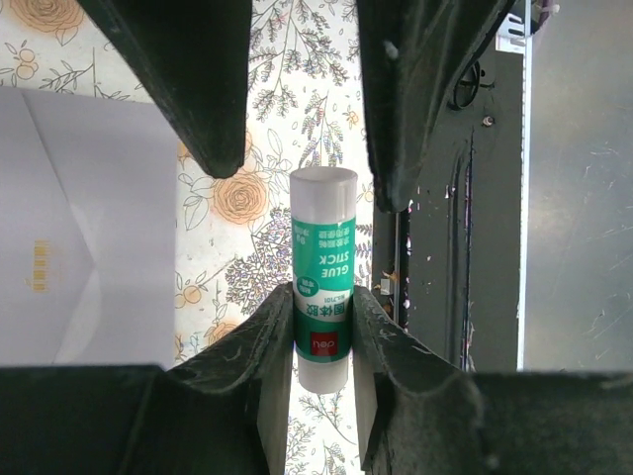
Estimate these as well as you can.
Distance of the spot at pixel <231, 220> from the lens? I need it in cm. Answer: approx. 31.1 centimetres
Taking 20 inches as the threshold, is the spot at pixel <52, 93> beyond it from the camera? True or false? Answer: false
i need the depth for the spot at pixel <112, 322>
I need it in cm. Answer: approx. 28.6 centimetres
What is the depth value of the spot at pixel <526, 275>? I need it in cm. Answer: approx. 39.6 centimetres
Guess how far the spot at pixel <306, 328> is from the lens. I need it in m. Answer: approx. 0.133 metres
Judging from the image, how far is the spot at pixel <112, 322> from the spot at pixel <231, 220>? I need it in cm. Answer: approx. 10.5 centimetres
